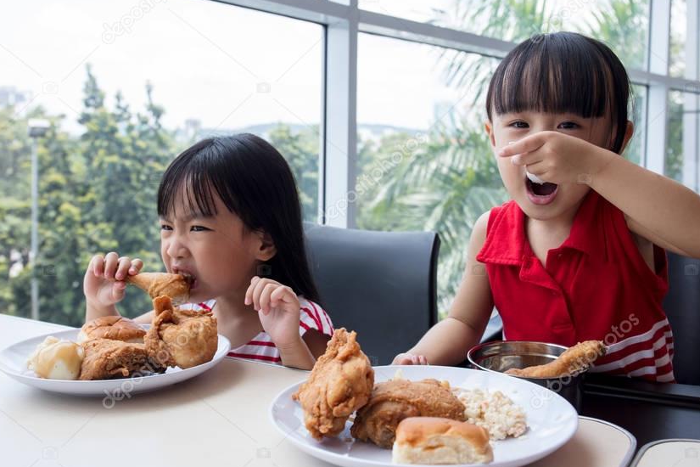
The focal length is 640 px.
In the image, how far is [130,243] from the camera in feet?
7.82

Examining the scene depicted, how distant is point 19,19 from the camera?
1978 millimetres

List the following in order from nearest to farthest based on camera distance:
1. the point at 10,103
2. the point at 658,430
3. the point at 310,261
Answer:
the point at 658,430 → the point at 310,261 → the point at 10,103

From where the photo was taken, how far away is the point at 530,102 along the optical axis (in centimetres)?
127

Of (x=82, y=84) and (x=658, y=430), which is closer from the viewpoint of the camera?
(x=658, y=430)

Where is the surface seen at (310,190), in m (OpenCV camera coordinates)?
(-0.16, -0.17, 2.51)

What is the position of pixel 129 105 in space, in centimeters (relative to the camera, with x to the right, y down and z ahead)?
(-78, -45, 225)

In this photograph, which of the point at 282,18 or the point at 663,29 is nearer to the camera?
the point at 282,18

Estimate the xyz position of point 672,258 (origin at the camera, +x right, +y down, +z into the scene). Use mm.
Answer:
(697, 54, 1421)

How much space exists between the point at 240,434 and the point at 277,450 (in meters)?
0.07

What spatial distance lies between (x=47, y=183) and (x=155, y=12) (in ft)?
2.57

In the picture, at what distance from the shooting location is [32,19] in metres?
2.00

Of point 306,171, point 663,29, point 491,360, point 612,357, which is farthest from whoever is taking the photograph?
point 663,29

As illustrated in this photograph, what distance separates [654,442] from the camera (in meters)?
0.69

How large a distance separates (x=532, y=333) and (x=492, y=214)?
0.99 ft

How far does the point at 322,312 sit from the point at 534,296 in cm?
46

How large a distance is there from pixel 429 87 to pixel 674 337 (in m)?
1.74

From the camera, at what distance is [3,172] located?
2222 mm

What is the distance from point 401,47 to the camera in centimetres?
265

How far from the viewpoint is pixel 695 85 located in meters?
4.45

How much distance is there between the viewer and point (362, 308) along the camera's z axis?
1.53m

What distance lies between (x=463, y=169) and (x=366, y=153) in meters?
0.87
